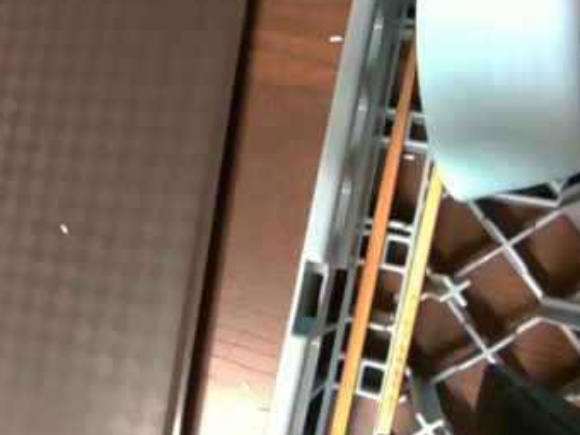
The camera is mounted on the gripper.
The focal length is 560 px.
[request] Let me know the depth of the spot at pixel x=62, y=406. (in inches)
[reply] 13.2 in from the camera.
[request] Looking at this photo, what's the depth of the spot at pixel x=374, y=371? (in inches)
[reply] 11.7 in, roughly.
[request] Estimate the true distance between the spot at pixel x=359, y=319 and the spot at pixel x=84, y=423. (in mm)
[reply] approx 184 mm
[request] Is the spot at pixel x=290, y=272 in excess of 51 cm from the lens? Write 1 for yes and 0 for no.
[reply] 0
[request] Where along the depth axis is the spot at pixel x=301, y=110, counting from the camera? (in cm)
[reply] About 33.0 cm.
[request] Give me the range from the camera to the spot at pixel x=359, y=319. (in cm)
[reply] Estimated at 28.8 cm.
